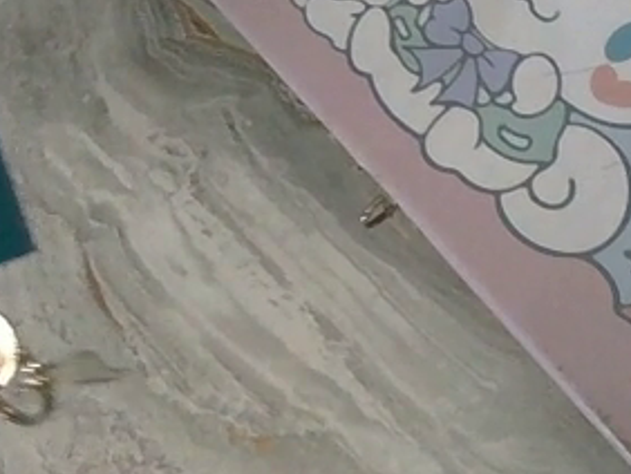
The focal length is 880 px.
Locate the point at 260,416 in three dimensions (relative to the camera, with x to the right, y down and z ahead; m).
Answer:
(-0.013, 0.044, 0.219)

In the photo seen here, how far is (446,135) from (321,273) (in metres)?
0.087

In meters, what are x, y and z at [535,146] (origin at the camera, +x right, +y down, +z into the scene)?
(0.036, -0.015, 0.138)

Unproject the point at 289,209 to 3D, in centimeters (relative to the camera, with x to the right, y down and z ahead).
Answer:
(-0.6, -0.7, 23.2)

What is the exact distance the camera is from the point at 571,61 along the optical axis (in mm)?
140

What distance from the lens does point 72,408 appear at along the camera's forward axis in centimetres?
23.6

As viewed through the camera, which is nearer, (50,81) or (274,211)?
(274,211)

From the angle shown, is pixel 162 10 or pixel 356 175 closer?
pixel 356 175

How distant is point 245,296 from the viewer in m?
0.229

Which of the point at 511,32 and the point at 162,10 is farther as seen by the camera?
the point at 162,10

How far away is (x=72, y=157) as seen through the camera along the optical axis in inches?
10.18

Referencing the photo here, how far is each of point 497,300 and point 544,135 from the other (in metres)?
0.028

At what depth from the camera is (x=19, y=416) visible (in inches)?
9.45

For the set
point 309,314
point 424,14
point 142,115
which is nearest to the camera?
point 424,14

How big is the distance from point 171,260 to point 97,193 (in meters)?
0.032

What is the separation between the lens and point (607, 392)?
0.124 m

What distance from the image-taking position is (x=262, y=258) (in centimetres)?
23.1

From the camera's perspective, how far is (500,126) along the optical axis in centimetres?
14.1

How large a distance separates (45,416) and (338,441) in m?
0.081

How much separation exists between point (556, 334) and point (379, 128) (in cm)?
4.6

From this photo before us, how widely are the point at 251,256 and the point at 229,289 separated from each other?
10 millimetres

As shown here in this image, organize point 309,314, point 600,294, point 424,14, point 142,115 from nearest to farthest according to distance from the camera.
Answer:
1. point 600,294
2. point 424,14
3. point 309,314
4. point 142,115

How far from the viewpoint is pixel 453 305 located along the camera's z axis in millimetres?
211
